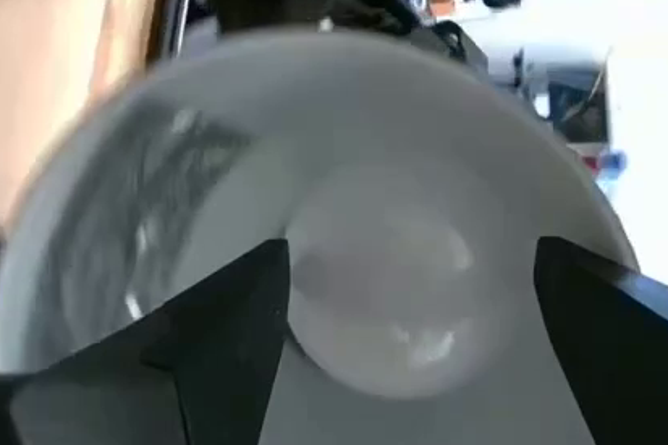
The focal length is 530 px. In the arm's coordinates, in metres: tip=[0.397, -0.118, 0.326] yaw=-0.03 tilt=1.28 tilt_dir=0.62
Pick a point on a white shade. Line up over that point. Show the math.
White shade: pixel (133, 201)
Spot straight below the gripper: (195, 265)
Offset right in the image: about -0.017 m
Offset up in the image: about 0.013 m
Image right, in the arm's axes = (cos(yaw), sin(yaw)) = (cos(-0.03), sin(-0.03)) = (1.000, -0.030)
Image up, in the arm's axes = (-sin(yaw), cos(yaw)) = (0.030, 1.000)
Move = offset right * image right + offset up * image up = -0.017 * (1.000, -0.030) + 0.013 * (0.030, 1.000) = (-0.017, 0.014) m
Goal = tip + move = (0.397, -0.118) + (-0.017, 0.014) = (0.380, -0.104) m
Length of the move = sqrt((-0.017)^2 + 0.014^2) = 0.022 m
Lined up already (within 0.02 m)? 0.022 >= 0.02, so no
